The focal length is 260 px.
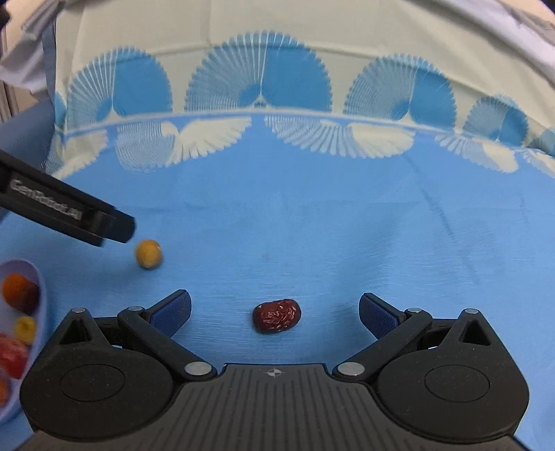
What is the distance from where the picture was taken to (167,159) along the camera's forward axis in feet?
1.197

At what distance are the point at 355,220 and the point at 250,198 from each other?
0.374 feet

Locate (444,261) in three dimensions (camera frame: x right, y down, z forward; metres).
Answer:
(0.154, 0.026, 0.201)

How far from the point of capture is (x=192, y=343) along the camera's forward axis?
6.25 inches

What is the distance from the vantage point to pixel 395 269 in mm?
198

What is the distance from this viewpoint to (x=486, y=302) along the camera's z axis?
0.162 meters

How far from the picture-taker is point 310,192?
0.930 ft

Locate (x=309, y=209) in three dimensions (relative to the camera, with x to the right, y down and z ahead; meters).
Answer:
(0.034, -0.024, 0.262)

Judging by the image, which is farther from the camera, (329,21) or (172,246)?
(329,21)

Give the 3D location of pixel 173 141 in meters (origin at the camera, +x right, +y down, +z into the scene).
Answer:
(-0.178, -0.158, 0.407)

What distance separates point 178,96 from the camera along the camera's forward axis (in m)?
0.422

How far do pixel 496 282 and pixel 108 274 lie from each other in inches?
14.40

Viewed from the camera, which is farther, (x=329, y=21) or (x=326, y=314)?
(x=329, y=21)

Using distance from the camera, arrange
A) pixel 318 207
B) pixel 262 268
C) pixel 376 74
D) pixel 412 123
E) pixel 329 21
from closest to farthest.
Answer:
1. pixel 262 268
2. pixel 318 207
3. pixel 329 21
4. pixel 376 74
5. pixel 412 123

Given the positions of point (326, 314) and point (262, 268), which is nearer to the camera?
point (326, 314)

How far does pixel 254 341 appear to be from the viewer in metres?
0.160

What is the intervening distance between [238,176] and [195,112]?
23.1cm

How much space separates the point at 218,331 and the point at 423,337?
0.132 m

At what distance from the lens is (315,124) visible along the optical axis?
1.426 feet

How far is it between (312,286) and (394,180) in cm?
19.6

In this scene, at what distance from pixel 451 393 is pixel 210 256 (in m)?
0.205

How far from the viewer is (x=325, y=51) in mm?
389

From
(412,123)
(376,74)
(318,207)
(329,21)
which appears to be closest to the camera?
(318,207)
